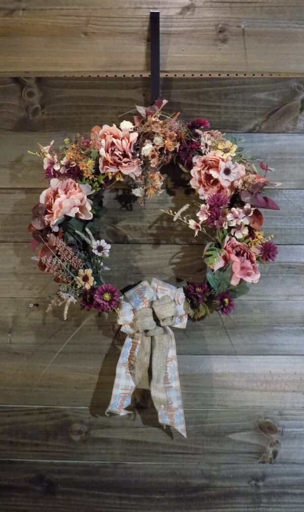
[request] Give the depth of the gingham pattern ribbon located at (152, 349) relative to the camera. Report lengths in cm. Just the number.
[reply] 111.0
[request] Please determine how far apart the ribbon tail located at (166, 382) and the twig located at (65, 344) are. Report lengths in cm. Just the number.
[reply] 27.8
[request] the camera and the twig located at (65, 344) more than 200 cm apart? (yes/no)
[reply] No
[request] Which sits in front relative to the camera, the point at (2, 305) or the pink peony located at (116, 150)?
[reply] pink peony located at (116, 150)
